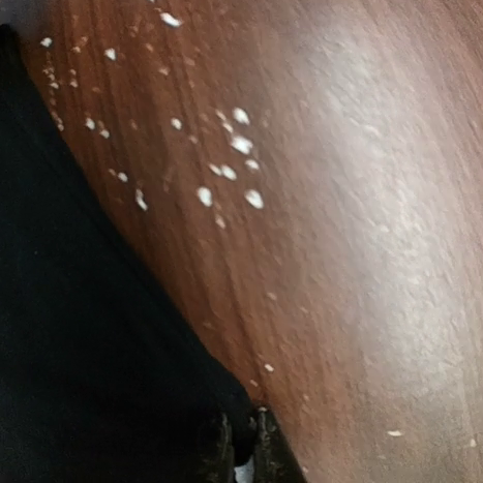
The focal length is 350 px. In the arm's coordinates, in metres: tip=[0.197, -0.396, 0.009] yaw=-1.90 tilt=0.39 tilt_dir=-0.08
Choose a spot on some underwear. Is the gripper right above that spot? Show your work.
Underwear: at (26, 329)
Going straight down, the gripper lands at: (245, 420)
Gap right in the picture ≈ -0.070 m
Gap up in the picture ≈ 0.026 m
Picture right, in the arm's axes = (cos(yaw), sin(yaw)) = (cos(-1.90), sin(-1.90)) = (-0.323, -0.946)
Picture up, in the arm's axes = (-sin(yaw), cos(yaw)) = (0.946, -0.323)
Move = gap right × picture right + gap up × picture up = -0.070 × (-0.323, -0.946) + 0.026 × (0.946, -0.323) = (0.047, 0.058) m
Goal = tip + move = (0.197, -0.396) + (0.047, 0.058) = (0.244, -0.338) m
Length of the move = √(0.047² + 0.058²) = 0.075 m
Lined up (within 0.02 m)? 0.075 ≥ 0.02, so no
